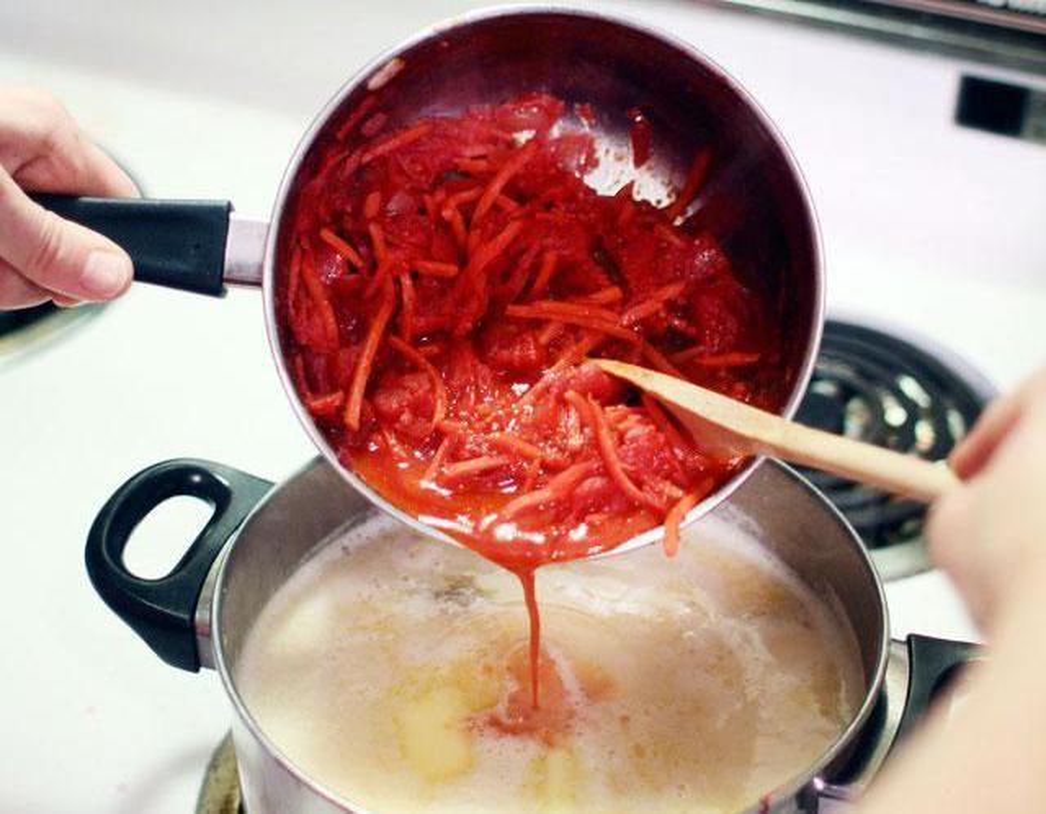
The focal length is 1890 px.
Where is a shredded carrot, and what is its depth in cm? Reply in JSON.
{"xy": [368, 357], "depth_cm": 59.3}
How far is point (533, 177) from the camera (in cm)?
62.0
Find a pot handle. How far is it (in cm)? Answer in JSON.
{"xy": [174, 239], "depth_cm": 58.6}
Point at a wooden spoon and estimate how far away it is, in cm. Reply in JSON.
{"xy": [785, 438], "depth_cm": 54.3}
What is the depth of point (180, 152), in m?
0.871
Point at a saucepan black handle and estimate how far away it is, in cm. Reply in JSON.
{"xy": [190, 572], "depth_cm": 60.1}
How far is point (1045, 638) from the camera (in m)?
0.402
